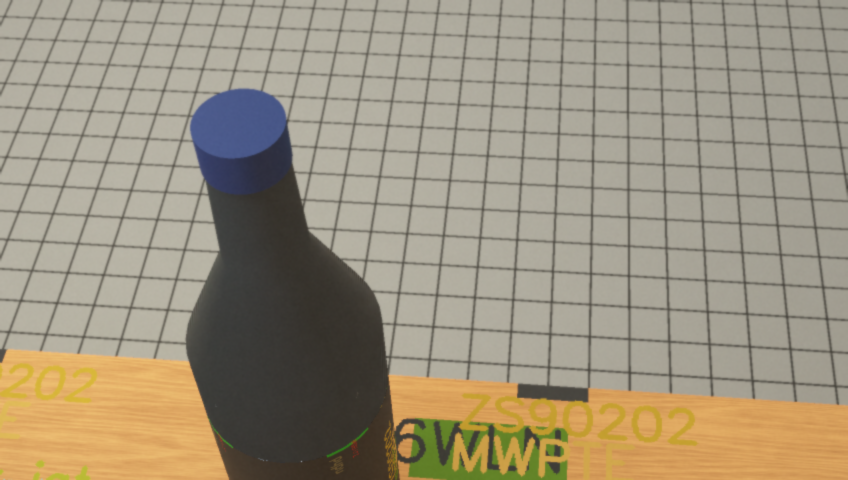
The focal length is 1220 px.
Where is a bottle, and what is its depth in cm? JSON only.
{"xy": [282, 316], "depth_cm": 42.5}
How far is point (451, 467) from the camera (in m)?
0.636
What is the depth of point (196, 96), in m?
1.841
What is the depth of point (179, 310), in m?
1.595
